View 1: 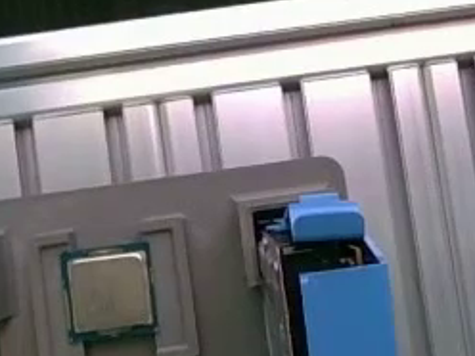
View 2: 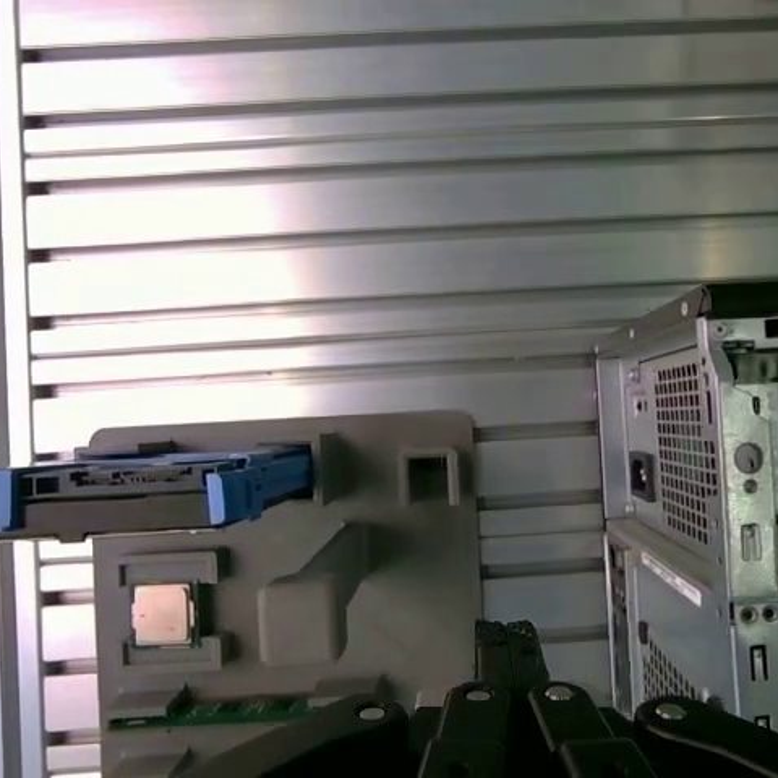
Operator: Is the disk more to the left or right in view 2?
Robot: left
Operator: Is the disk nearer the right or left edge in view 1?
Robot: right
